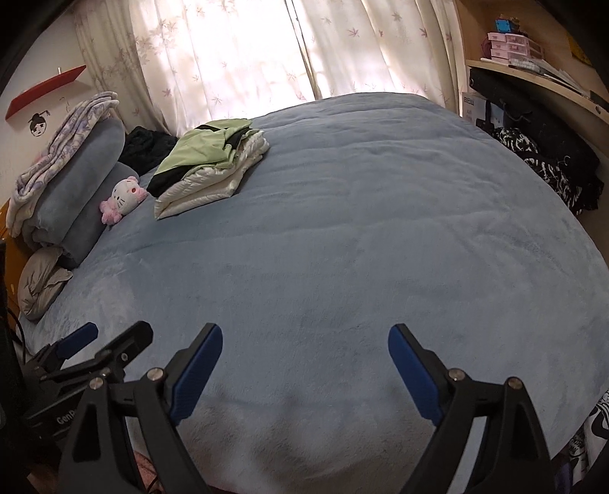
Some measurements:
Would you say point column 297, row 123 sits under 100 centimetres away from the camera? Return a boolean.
true

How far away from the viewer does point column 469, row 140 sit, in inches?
around 18.6 inches

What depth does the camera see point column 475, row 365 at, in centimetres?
around 16.7 centimetres

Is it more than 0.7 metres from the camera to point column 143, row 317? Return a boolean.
false

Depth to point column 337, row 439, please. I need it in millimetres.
around 160 millimetres

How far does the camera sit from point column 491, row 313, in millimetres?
around 195 millimetres

